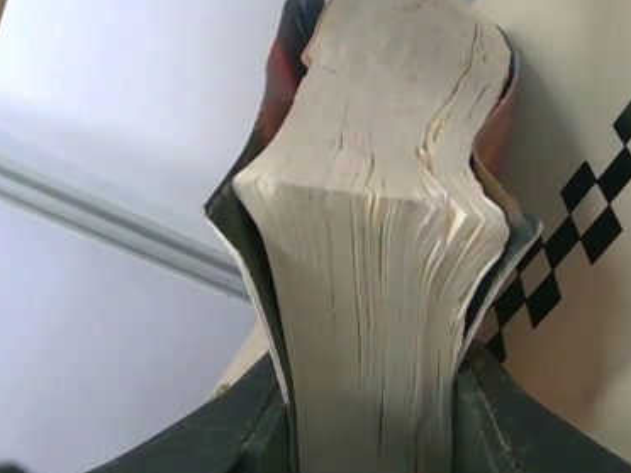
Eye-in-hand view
Question: Compare the depth of the point at (294,211) and the point at (530,306). Which is farther?
(A) the point at (294,211)
(B) the point at (530,306)
Answer: B

Question: Need the farther of the point at (411,338) and the point at (177,121) from the camera.
(A) the point at (411,338)
(B) the point at (177,121)
Answer: B

Question: Determine the distance from the point at (625,222) to the point at (411,338).
(A) 39 millimeters
(B) 79 millimeters
(C) 19 millimeters
Answer: B

